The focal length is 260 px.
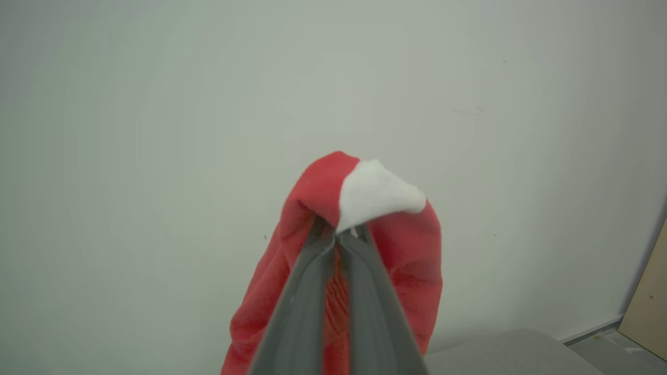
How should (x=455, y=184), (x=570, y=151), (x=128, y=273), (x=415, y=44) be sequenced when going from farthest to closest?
1. (x=570, y=151)
2. (x=455, y=184)
3. (x=415, y=44)
4. (x=128, y=273)

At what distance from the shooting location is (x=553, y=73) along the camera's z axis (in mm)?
591

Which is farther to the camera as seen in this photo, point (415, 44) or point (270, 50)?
point (415, 44)

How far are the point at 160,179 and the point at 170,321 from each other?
0.270 meters

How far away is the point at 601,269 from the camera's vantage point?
84.2 centimetres

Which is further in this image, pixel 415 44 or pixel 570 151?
pixel 570 151

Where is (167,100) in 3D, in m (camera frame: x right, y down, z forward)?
(-0.266, -0.158, 0.394)

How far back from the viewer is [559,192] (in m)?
0.690

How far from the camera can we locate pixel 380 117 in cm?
49.8

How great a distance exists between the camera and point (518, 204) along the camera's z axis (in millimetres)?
656

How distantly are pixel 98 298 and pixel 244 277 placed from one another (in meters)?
0.248

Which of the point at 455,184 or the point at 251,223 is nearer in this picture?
the point at 251,223

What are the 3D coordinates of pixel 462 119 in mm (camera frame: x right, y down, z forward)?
(283, -177, 551)

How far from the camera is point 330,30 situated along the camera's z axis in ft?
1.439

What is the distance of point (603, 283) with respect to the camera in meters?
0.869

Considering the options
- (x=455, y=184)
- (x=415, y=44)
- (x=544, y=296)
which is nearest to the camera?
(x=415, y=44)

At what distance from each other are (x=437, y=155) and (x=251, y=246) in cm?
43.4

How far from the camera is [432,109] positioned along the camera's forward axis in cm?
52.5

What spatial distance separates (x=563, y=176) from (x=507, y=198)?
20.4 centimetres

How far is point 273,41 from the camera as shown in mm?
418

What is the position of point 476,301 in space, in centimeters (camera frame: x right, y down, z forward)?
(39.7, 28.7, 69.8)

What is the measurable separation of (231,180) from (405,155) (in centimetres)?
34.7

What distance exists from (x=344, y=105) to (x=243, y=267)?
363 millimetres
